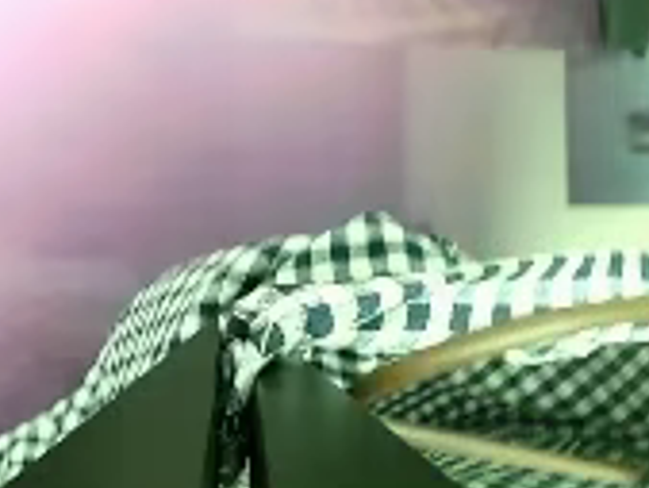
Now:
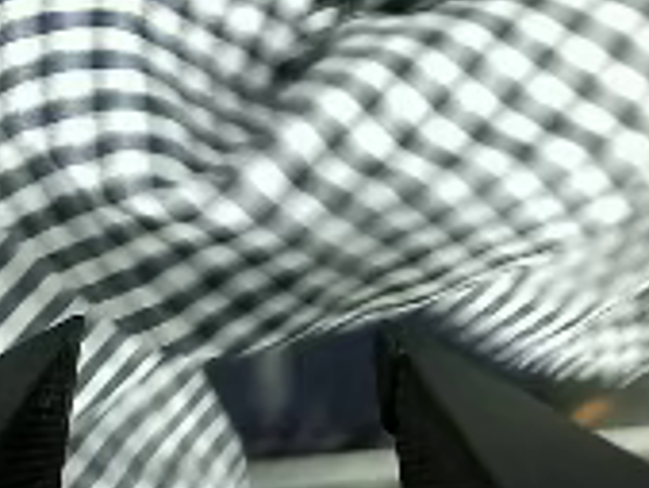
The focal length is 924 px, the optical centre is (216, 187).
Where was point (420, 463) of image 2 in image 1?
on the gripper
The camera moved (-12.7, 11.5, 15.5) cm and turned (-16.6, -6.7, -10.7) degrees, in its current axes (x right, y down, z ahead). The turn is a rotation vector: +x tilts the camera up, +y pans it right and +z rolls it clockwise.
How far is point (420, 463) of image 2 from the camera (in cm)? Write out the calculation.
In image 1: it moves with the camera, so can't triangulate
Depth ≈ 10.4 cm
